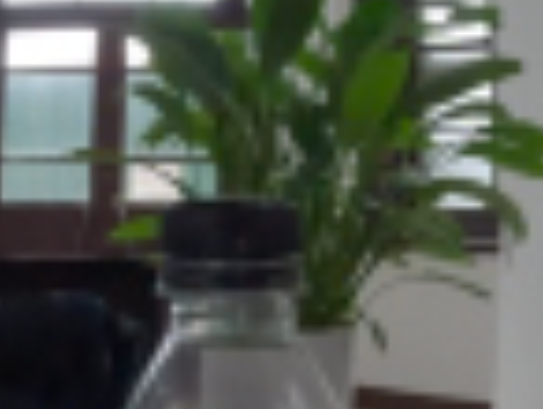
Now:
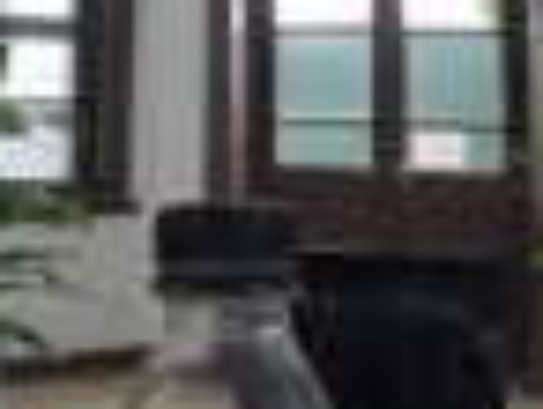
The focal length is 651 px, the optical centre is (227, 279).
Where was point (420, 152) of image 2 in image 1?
[136, 185]
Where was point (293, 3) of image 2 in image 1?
[24, 44]
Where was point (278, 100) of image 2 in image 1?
[4, 138]
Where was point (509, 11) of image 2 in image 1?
hidden
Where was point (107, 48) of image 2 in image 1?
out of view
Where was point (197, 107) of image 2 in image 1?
out of view
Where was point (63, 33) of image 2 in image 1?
out of view
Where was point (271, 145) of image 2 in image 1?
out of view
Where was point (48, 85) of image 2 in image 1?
out of view
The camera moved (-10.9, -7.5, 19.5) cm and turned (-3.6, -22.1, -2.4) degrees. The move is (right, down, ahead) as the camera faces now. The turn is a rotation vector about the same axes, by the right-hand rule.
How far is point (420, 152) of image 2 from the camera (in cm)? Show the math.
Same point in image 1: (136, 185)
Lens distortion: too large to triangulate
Estimated depth ≈ 339.3 cm
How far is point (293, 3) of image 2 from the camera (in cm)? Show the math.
Same point in image 1: (24, 44)
Lens distortion: too large to triangulate
Estimated depth ≈ 346.5 cm
